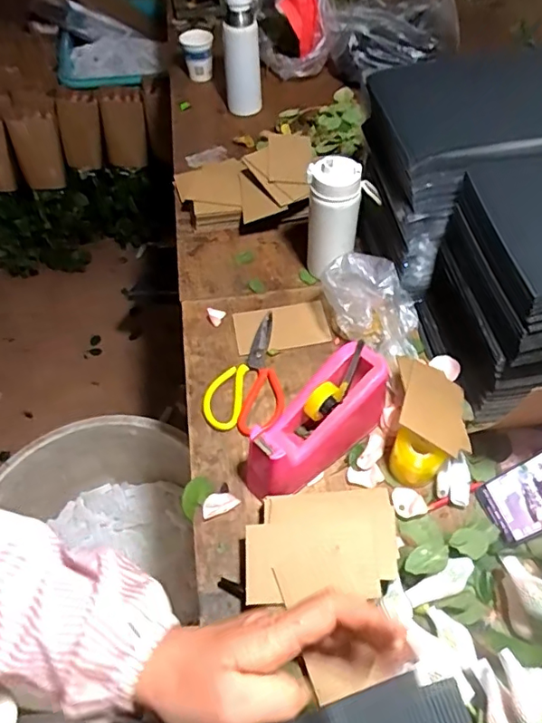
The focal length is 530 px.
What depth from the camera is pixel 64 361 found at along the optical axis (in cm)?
178.4

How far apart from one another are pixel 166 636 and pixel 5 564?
116 mm

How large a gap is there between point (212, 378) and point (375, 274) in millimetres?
274

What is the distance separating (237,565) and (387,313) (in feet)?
1.29

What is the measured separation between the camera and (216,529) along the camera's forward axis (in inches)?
25.12

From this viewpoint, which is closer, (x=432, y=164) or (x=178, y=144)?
(x=432, y=164)

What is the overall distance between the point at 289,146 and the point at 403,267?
0.42 meters

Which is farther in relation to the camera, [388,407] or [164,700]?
[388,407]

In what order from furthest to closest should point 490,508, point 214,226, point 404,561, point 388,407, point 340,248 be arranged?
point 214,226 → point 340,248 → point 388,407 → point 490,508 → point 404,561

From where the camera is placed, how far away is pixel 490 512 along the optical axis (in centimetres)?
63.3

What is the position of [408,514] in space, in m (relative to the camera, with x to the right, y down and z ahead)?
(0.164, 0.182, 0.633)

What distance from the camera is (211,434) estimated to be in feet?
2.33

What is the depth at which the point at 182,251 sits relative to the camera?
0.93 metres

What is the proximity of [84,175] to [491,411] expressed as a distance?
5.407 feet

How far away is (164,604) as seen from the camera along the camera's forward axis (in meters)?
0.37

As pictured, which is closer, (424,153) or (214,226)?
(424,153)

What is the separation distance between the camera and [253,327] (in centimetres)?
80.5

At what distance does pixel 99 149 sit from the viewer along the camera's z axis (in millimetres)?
2167

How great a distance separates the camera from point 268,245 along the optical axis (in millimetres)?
928

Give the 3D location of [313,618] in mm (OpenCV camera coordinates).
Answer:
(26, 154, 321)

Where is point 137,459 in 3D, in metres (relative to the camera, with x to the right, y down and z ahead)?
(-0.319, 0.234, 1.281)

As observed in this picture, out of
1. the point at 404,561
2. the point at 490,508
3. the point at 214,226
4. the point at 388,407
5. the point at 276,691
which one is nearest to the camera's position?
the point at 276,691

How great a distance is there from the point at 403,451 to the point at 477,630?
201 mm
